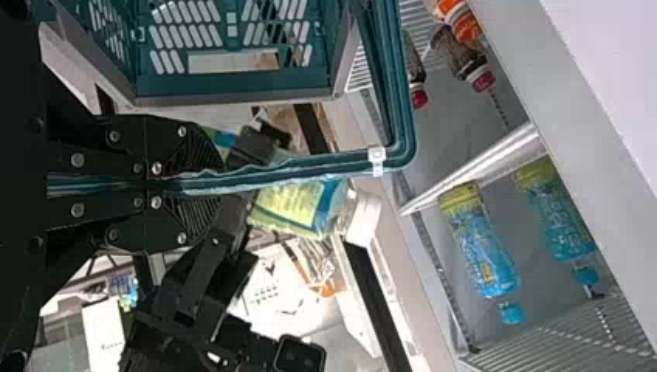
How far away does the basket handle at (326, 163) sit from the point where this was shot? [cm] Number only.
Answer: 16.0
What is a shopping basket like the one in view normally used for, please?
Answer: Carrying items while shopping.
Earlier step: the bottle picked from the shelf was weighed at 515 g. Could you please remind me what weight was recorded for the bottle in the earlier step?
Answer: The bottle was recorded as weighing 515 g.
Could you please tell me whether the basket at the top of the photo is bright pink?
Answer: No, it isn't.
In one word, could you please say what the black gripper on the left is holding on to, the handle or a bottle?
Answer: Handle
